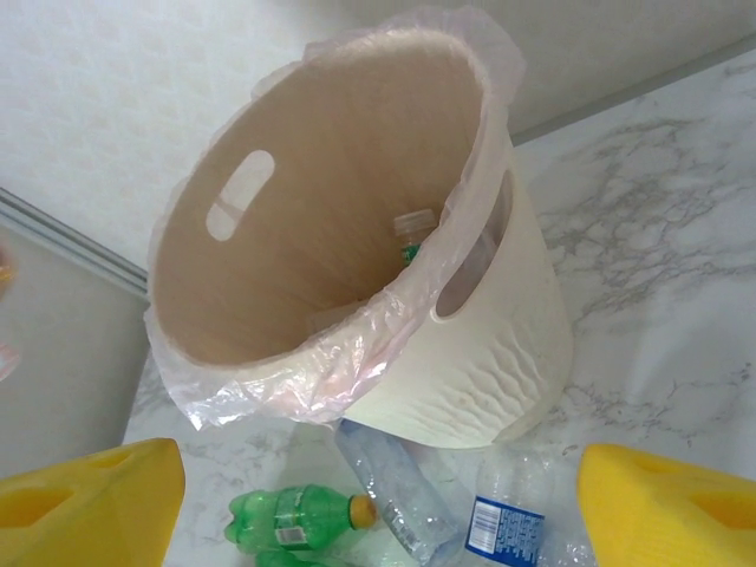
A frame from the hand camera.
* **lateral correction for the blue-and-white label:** Right: 9.6 cm
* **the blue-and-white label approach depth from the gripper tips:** 17.6 cm
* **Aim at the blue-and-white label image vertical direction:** Down
